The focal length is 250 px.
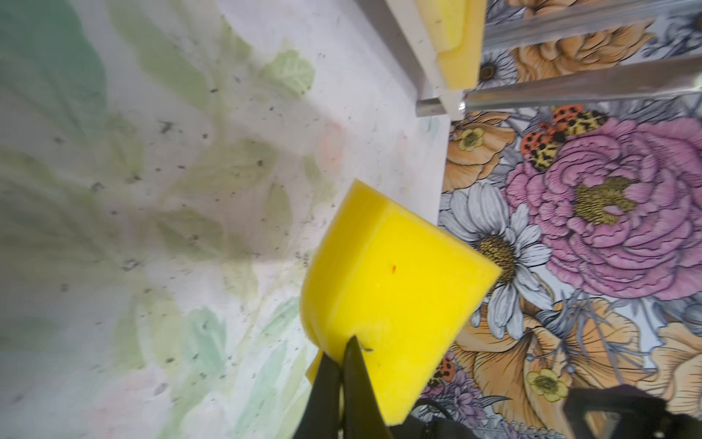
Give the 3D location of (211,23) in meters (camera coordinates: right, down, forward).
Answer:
(-0.065, -0.087, 0.122)

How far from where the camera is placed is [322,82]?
0.194 meters

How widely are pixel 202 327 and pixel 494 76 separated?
793 mm

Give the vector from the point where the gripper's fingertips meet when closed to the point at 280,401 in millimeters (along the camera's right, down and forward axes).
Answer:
(-49, 87, 96)

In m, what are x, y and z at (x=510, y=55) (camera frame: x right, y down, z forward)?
(0.424, -0.374, 0.624)

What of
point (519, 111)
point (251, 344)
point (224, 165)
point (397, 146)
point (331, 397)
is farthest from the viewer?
point (519, 111)

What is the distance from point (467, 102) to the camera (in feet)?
1.111

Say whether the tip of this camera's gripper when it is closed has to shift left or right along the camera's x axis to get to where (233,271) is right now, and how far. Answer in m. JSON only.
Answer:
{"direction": "left", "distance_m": 0.065}

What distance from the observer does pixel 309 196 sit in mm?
195

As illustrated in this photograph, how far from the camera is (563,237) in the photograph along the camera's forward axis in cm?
52.9

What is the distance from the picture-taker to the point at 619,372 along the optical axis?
0.469 metres

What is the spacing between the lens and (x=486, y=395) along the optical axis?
22.68 inches

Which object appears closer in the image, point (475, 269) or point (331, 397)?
point (331, 397)

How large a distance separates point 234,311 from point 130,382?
0.167 feet

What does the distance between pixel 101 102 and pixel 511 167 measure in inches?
27.82

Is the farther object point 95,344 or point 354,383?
point 95,344

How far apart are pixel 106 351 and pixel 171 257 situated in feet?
0.131

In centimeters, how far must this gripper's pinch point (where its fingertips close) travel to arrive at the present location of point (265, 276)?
8.8

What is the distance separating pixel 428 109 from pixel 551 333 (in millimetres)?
523

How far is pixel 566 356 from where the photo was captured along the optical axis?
0.509 meters

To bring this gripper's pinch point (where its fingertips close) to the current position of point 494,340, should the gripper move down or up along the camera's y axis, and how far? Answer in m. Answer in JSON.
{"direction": "down", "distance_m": 0.231}

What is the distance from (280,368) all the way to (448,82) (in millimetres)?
286

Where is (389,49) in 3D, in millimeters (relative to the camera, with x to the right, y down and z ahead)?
(53, -175, 283)

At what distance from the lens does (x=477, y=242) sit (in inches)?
24.24

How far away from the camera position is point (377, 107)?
273mm

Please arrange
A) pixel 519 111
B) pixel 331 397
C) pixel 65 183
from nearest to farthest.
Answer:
pixel 331 397
pixel 65 183
pixel 519 111
